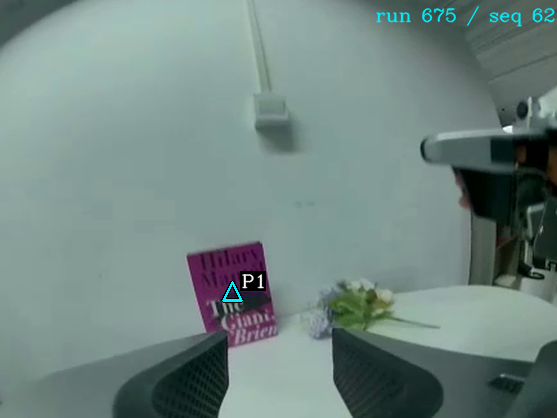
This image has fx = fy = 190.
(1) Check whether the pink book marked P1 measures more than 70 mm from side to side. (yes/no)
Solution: Yes.
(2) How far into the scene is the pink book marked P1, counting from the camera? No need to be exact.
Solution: 403 mm.
